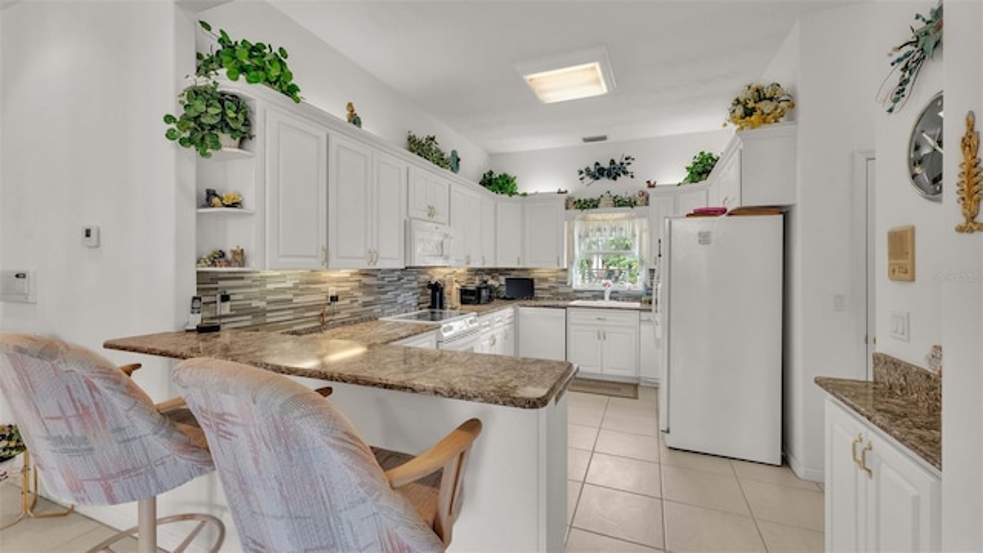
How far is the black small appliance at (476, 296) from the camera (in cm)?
485.9
